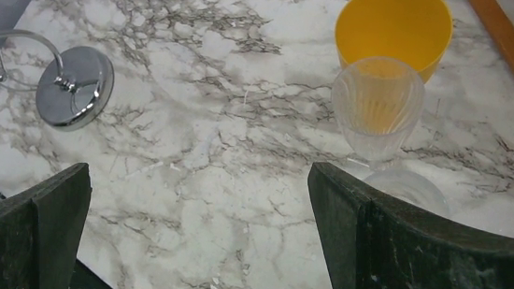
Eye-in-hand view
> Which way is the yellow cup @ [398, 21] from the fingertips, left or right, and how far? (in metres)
right 0.161
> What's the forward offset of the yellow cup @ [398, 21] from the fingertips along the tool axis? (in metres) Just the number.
0.176
